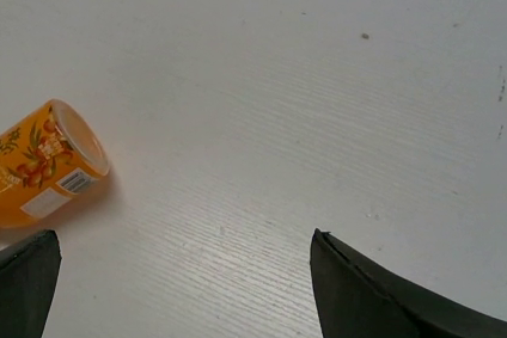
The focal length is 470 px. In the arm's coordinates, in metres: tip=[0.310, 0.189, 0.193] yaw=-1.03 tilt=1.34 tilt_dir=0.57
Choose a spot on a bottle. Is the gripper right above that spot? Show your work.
Bottle: pixel (48, 159)
Where the gripper would land: (225, 332)
Error right in the image ≈ -0.106 m
Error up in the image ≈ 0.095 m
Image right, in the arm's axes = (cos(yaw), sin(yaw)) = (cos(-1.03), sin(-1.03)) = (0.515, -0.857)
Image up, in the arm's axes = (-sin(yaw), cos(yaw)) = (0.857, 0.515)
Move = error right · image right + error up · image up = -0.106 · (0.515, -0.857) + 0.095 · (0.857, 0.515) = (0.027, 0.140) m
Goal = tip + move = (0.310, 0.189) + (0.027, 0.140) = (0.337, 0.329) m
Length of the move = √(0.027² + 0.140²) = 0.143 m
Lined up (within 0.02 m)? 0.143 ≥ 0.02, so no
